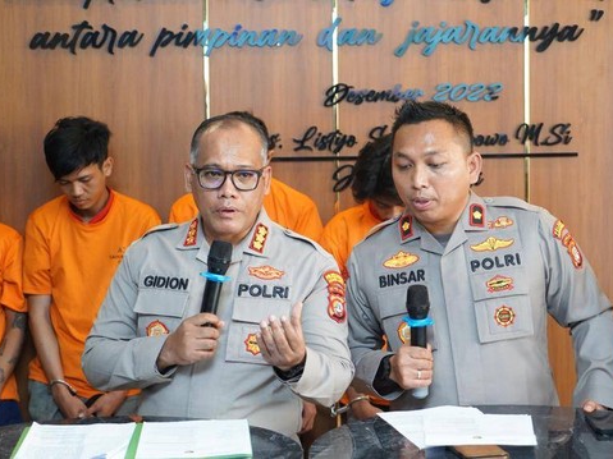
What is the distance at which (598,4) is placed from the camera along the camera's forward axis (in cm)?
470

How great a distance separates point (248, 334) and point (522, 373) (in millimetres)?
863

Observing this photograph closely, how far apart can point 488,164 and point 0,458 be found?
10.4ft

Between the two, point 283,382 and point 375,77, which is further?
point 375,77

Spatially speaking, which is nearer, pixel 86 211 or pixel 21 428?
pixel 21 428

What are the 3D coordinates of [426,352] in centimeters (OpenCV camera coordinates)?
(34, 35, 270)

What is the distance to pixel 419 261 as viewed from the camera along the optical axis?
3.07m

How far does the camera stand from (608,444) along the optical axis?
2.18 meters

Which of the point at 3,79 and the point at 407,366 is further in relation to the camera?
the point at 3,79

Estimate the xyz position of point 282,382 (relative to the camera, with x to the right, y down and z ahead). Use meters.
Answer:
(-0.07, 0.44, 2.75)

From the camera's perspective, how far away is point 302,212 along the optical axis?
4475 millimetres

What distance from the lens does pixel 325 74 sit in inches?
188

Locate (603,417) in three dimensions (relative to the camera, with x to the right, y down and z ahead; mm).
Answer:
(742, 470, 2361)

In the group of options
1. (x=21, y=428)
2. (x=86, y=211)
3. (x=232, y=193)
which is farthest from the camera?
(x=86, y=211)

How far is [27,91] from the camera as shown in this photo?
191 inches

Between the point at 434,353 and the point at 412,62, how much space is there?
7.13 ft

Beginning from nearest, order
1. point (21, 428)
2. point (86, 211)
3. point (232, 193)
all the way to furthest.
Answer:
point (21, 428) → point (232, 193) → point (86, 211)

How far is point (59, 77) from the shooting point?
484cm

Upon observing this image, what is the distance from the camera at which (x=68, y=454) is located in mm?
2154

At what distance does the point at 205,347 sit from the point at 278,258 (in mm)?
456

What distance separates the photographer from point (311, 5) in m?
4.77

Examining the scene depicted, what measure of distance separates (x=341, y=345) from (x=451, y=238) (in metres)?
0.54

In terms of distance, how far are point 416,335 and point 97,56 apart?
2795 millimetres
